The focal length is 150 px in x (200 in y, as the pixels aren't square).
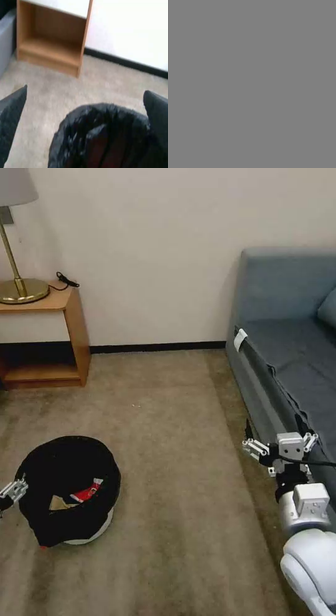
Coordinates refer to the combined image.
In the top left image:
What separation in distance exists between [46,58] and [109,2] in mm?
537

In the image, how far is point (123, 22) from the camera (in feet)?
3.74

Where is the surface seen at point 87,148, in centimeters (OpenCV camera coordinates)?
(0.9, 10.9, 33.8)

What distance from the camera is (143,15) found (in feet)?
3.67

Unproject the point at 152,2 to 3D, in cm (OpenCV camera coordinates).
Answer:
(46.3, -41.1, 108.3)

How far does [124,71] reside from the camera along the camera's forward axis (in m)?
1.19

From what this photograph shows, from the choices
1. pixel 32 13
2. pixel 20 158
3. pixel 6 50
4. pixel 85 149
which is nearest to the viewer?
pixel 85 149

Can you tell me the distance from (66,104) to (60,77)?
0.653 feet

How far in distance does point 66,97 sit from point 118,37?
0.62 meters

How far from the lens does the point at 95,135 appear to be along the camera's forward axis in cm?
33.4

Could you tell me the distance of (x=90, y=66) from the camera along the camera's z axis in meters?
1.11

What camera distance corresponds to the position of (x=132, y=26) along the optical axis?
45.27 inches

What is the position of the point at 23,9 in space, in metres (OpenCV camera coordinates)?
(-0.351, -0.324, 0.879)

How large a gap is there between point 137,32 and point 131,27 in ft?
0.18

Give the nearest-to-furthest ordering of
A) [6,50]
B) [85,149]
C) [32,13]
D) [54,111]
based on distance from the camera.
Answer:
[85,149]
[54,111]
[6,50]
[32,13]

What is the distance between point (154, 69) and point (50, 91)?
0.88 meters

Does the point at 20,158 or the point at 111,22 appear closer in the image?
the point at 20,158

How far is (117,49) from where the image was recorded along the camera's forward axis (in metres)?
1.22

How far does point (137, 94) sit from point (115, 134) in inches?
27.67

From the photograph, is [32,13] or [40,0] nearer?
[40,0]

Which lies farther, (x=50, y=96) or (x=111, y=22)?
(x=111, y=22)

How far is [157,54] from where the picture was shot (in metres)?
1.22

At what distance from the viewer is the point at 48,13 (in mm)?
1106
